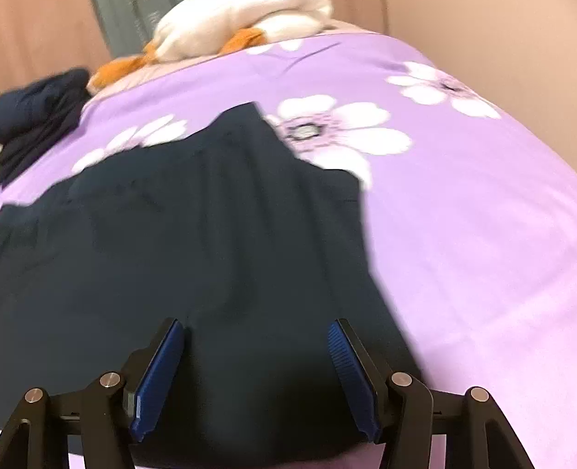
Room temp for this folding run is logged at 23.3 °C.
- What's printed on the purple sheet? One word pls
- Flowers
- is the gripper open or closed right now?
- The gripper is open, with its two fingers apart.
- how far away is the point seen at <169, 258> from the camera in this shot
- Approximately 16.9 cm.
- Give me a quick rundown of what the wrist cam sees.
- A dark piece of fabric is spread out on a purple sheet with white flowers. Another dark cloth item sits at the left edge, and there's something white and orange at the top. Two gripper fingers with blue pads come in from the bottom.
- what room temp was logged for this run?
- 23.3 °C
